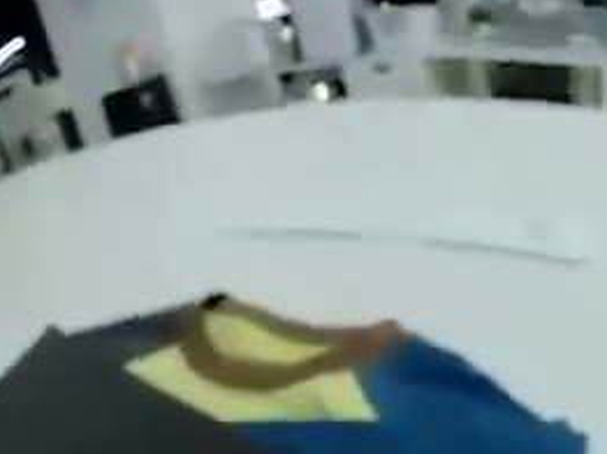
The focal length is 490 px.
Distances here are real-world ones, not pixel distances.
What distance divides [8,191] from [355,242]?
1246 millimetres

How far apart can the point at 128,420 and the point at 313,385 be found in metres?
0.099

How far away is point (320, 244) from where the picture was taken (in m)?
0.384

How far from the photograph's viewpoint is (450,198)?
1.405ft

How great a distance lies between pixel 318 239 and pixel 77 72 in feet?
10.022

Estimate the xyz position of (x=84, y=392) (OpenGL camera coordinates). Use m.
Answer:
(-0.131, -0.091, -0.256)

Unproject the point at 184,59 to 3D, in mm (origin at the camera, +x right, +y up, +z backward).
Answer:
(-665, 1022, -2682)

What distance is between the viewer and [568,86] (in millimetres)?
2720

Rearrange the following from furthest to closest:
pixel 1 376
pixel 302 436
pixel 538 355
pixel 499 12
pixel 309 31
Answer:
pixel 499 12
pixel 309 31
pixel 1 376
pixel 538 355
pixel 302 436

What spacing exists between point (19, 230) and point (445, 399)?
2.453 ft

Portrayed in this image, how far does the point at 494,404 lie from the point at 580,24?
570.8cm

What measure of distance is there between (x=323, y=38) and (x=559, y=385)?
93.60 inches

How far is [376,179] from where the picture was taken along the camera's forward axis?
50.3 centimetres

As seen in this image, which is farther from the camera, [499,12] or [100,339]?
[499,12]

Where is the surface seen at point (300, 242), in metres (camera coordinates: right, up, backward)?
(-0.003, -0.012, -0.394)

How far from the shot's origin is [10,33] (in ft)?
15.258

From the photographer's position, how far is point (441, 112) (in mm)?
797

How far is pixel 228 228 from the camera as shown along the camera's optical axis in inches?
17.93

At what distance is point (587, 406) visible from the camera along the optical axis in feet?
0.604

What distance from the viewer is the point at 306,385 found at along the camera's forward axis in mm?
224

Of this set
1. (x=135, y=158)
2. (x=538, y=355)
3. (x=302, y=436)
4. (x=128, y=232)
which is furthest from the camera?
(x=135, y=158)

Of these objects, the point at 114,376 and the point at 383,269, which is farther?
the point at 383,269

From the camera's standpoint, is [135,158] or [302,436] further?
[135,158]
